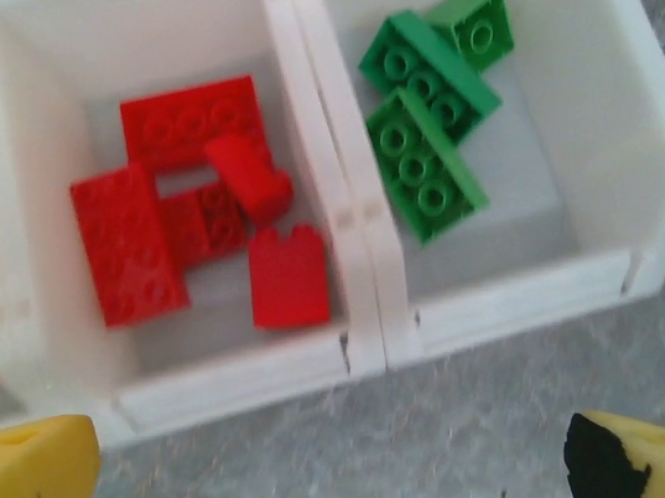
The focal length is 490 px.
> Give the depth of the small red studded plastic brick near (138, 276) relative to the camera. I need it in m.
Around 0.198 meters.
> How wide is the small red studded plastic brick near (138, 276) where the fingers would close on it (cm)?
It measures about 3.3 centimeters.
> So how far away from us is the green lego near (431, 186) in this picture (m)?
Roughly 0.212 meters.
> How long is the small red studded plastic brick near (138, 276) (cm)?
Approximately 6.2 centimeters.
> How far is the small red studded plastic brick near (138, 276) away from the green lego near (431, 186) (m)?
0.129 meters
